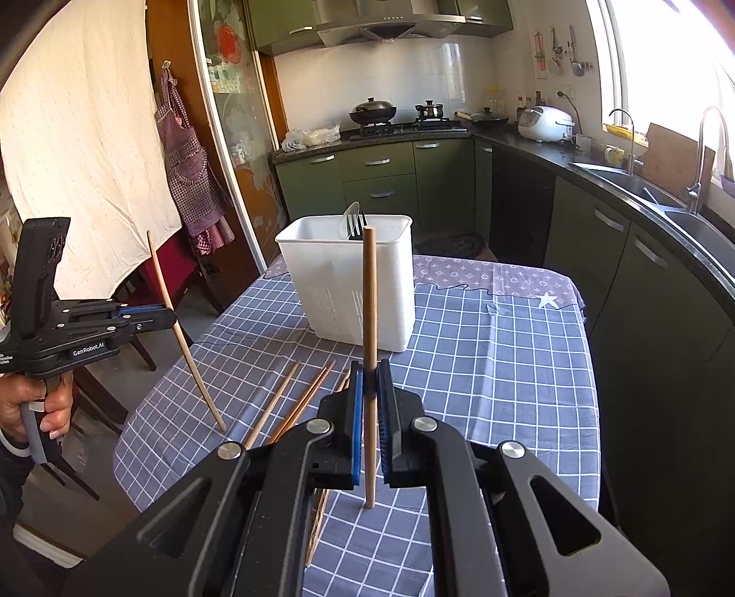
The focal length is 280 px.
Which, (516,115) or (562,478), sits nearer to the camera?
(562,478)

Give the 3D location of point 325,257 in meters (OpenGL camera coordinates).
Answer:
(-0.040, 0.046, -0.283)

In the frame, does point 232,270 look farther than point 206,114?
Yes

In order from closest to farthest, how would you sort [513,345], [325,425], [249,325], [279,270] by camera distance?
[325,425], [513,345], [249,325], [279,270]

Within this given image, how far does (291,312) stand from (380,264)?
23.5 cm

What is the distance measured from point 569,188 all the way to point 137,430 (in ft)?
4.12

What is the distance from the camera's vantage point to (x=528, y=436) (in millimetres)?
229

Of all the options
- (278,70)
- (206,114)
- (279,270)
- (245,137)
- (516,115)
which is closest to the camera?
(279,270)

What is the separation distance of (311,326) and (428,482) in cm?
32.9

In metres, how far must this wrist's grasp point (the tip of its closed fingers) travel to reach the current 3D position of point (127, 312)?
0.20

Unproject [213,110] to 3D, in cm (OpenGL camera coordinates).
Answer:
(-65.5, 82.9, -88.0)

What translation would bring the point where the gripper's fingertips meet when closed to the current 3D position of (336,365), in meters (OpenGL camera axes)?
(-0.037, -0.042, -0.220)

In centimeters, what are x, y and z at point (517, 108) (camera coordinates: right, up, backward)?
(104.0, 132.4, -137.8)

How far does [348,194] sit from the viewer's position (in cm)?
174.0

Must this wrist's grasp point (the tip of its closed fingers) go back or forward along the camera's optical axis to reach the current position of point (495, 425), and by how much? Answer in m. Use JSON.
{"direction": "forward", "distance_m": 0.120}

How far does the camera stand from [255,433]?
28.1 centimetres

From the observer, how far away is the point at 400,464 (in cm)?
6.6

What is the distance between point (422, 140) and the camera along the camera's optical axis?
1497 millimetres

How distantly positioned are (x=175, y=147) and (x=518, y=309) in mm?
1424

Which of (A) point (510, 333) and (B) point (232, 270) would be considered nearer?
(A) point (510, 333)

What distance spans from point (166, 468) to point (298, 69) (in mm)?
2401

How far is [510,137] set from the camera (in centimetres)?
122.2

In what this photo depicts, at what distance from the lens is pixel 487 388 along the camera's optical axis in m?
0.28

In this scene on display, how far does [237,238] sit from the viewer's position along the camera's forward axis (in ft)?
4.33

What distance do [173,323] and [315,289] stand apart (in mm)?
164

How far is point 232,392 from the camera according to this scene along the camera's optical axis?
336mm

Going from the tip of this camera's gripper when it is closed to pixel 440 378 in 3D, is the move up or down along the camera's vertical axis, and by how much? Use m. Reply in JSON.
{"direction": "down", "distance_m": 0.050}
